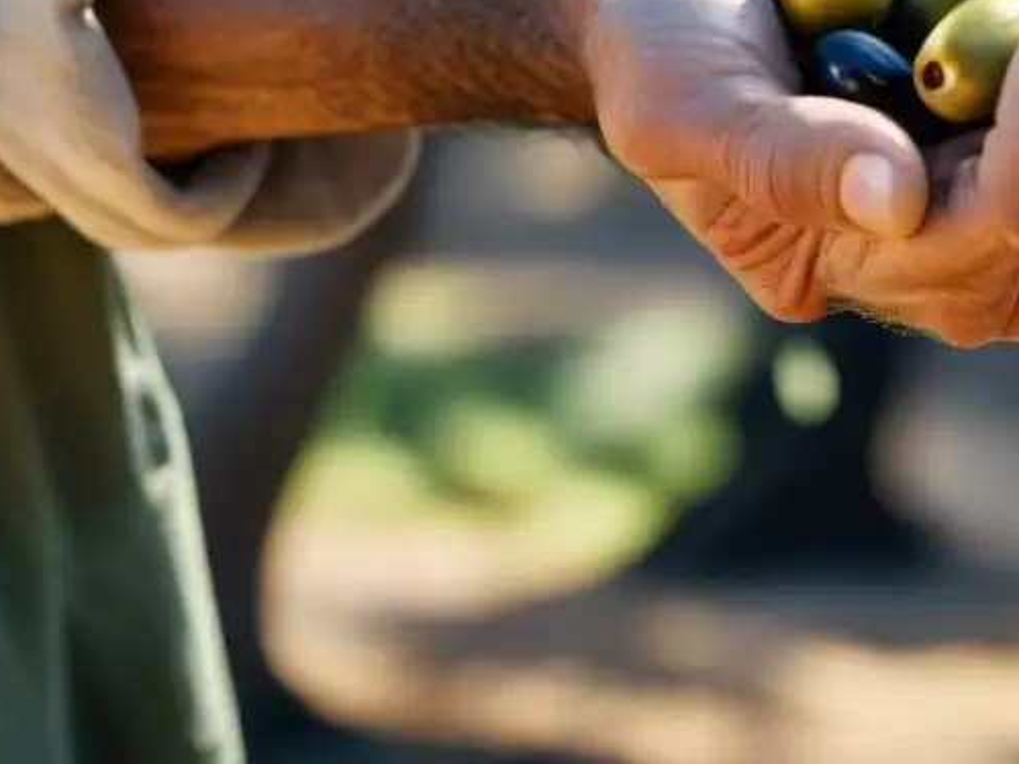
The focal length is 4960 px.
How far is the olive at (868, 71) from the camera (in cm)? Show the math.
Endpoints: (807, 57), (916, 99)
Actual span ~ 2.1 cm
Apparent span = sqrt((916 - 807)**2 + (99 - 57)**2) = 117 px
Depth = focal length * actual span / apparent span = 4960 * 2.1 / 117 = 89.0 cm
